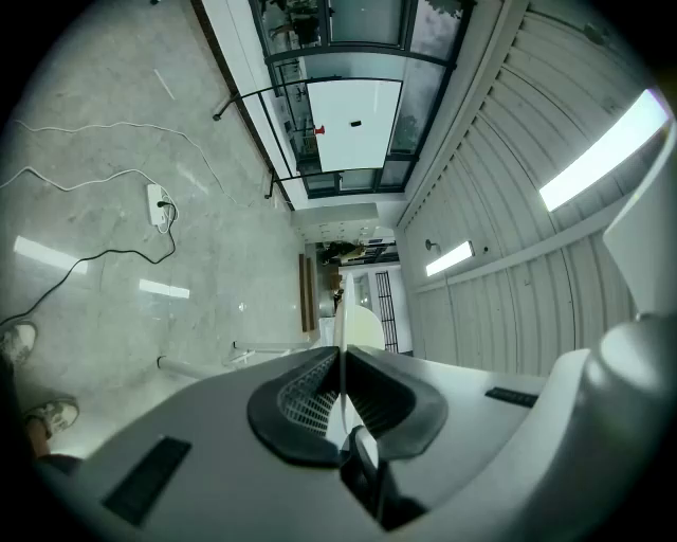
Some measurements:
Prompt: When you look at this picture and think about how far things are from the camera, which would you say is nearer, pixel 384,314 or pixel 305,285?
[A] pixel 305,285
[B] pixel 384,314
Response: [A] pixel 305,285

Prompt: When you look at this picture and think about how far things are from the camera, which would you say is nearer, pixel 341,236 or pixel 287,331?
[A] pixel 341,236
[B] pixel 287,331
Response: [B] pixel 287,331

Prompt: When you look at this picture and think about how far things are from the camera, which would you say is nearer, pixel 377,159 or pixel 368,266?
[A] pixel 368,266
[B] pixel 377,159
Response: [B] pixel 377,159

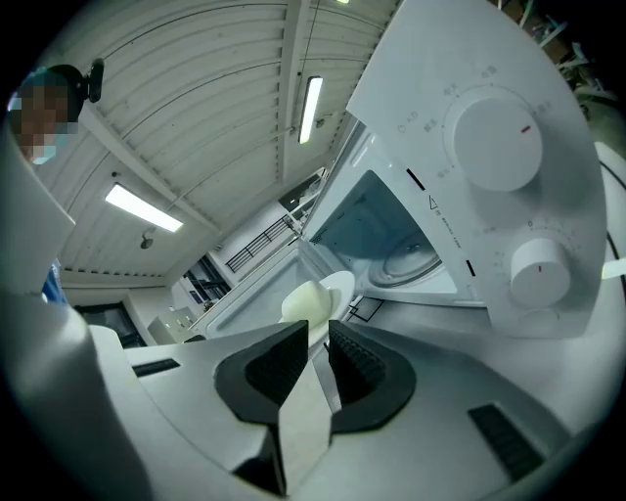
Prompt: When you look at this picture and think about how far things are from the camera, which would you say is nearer, pixel 332,137 or pixel 411,140?
[A] pixel 411,140
[B] pixel 332,137
Response: [A] pixel 411,140

Prompt: When you look at this picture and think about how far things are from the camera, which would you say is nearer, pixel 229,161 or pixel 223,269?
[A] pixel 223,269
[B] pixel 229,161
Response: [B] pixel 229,161

Prompt: When you look at this picture and think about how far things are from the camera, which would you say is nearer, pixel 350,185 or pixel 364,268?
[A] pixel 364,268
[B] pixel 350,185
Response: [B] pixel 350,185

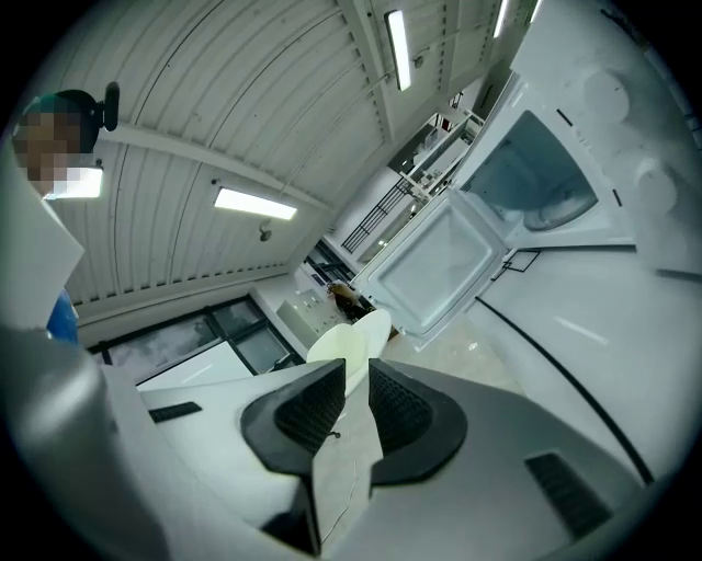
Prompt: When you look at this picture and think about how far things are from the camera, which would you say is nearer, pixel 437,147 or pixel 245,209?
[A] pixel 437,147
[B] pixel 245,209
Response: [B] pixel 245,209

Prompt: When you look at this picture and think about how far things are from the camera, which would you say is nearer, pixel 253,308 or pixel 409,204?
[A] pixel 253,308
[B] pixel 409,204
Response: [A] pixel 253,308

Prompt: When you look at this picture and think about how far things are from the camera, which would you say is nearer, pixel 225,346 or pixel 337,187?
[A] pixel 225,346
[B] pixel 337,187
Response: [A] pixel 225,346

